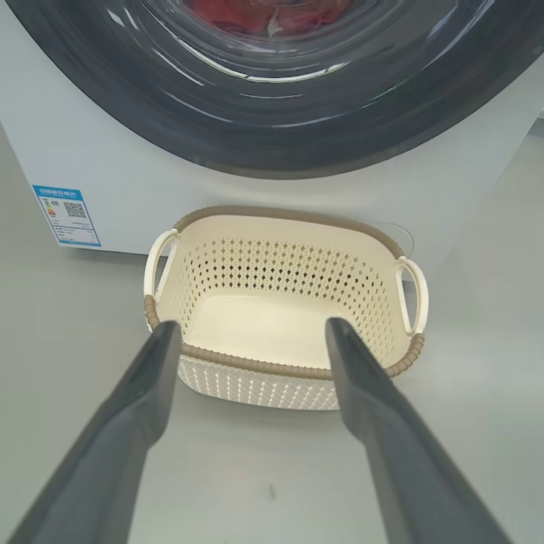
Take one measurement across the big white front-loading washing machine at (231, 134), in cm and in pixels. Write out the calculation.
Actual size: about 57.8 cm
Edges: (7, 134), (524, 134)
Size in pixels = 524 - 7 = 517 px
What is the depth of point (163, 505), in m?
0.394
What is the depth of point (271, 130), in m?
0.349
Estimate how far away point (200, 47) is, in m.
0.331
